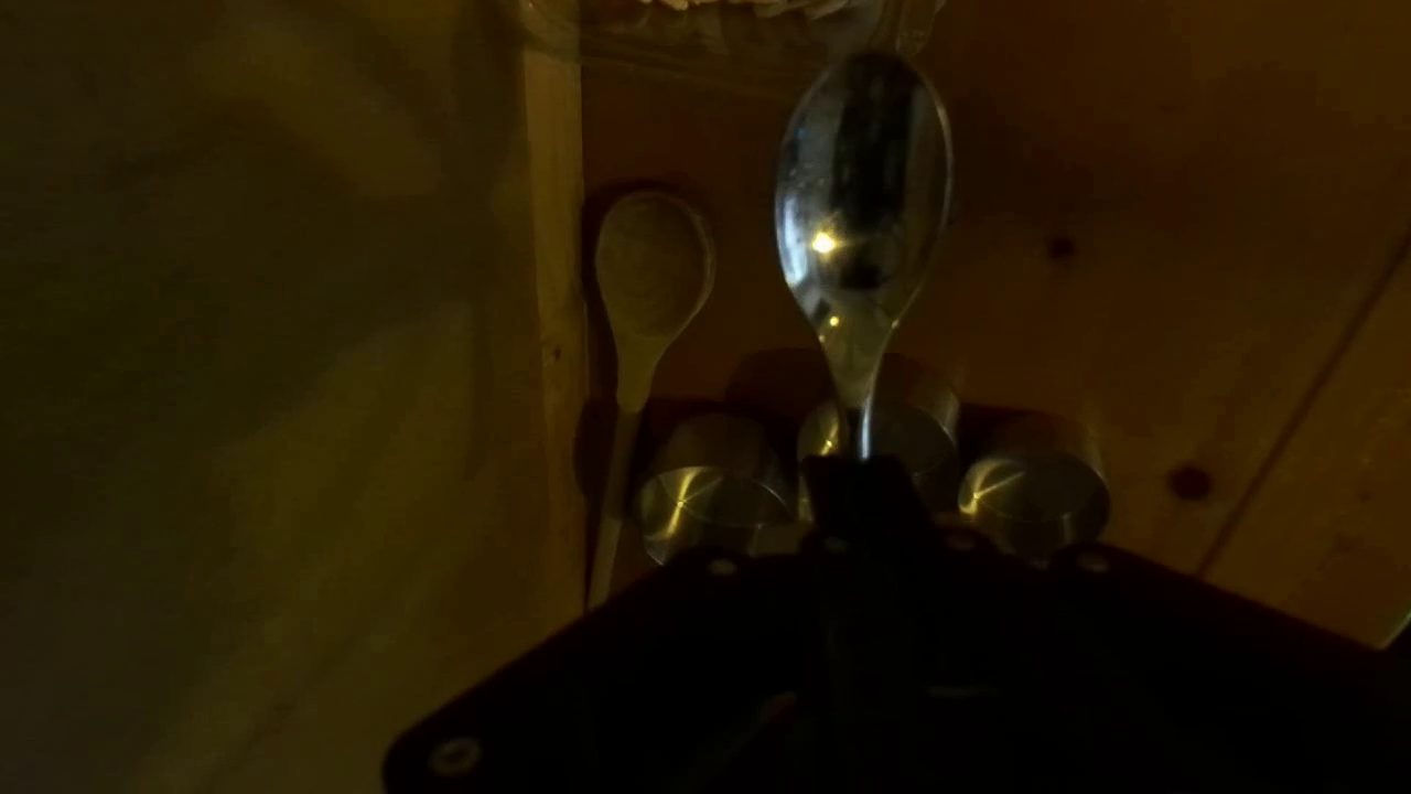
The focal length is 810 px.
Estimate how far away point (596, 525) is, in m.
0.480
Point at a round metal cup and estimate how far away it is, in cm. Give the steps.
Location: (712, 500)
Edge pixels: (636, 493), (786, 478)
Size in the image = √((786 - 636)² + (493 - 478)²) = 151 px
Actual size ≈ 7.2 cm
Depth = focal length × actual size / size in the image = 810 × 7.2 / 151 = 38.6 cm
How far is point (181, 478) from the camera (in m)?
0.207
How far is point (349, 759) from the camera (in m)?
0.324
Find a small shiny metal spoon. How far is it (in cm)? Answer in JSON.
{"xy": [860, 211], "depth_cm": 15.3}
